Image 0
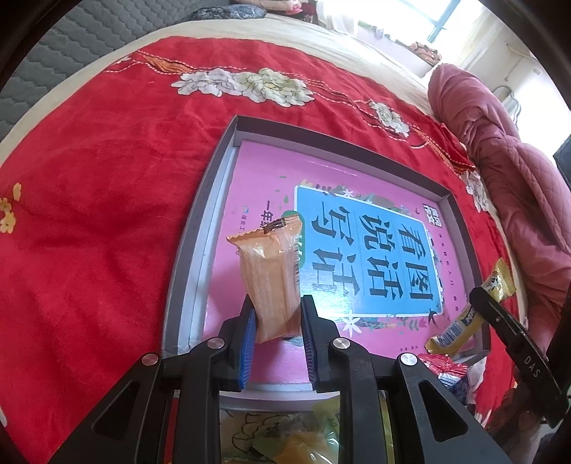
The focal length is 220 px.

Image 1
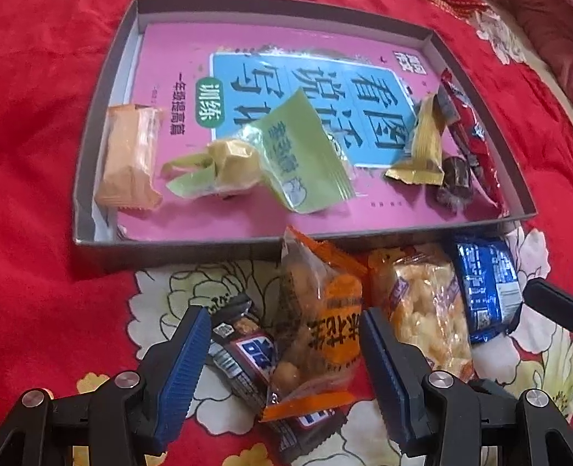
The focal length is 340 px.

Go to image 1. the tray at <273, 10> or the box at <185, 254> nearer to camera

box

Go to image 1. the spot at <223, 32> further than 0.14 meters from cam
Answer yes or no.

Yes

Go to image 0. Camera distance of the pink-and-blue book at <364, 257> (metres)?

0.180

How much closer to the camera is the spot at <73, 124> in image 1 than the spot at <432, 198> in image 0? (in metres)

0.072

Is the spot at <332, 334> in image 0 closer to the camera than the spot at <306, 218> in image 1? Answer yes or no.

Yes

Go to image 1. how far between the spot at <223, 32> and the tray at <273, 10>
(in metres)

0.051

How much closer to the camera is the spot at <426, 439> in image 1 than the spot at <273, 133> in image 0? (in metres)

0.137

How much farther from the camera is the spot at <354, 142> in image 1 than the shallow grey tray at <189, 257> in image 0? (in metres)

0.105

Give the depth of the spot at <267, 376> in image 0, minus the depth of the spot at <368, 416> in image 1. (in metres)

-0.041

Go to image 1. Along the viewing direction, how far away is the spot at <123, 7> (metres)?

0.248

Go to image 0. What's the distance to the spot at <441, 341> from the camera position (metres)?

0.150

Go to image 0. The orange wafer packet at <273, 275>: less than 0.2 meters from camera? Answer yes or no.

Yes

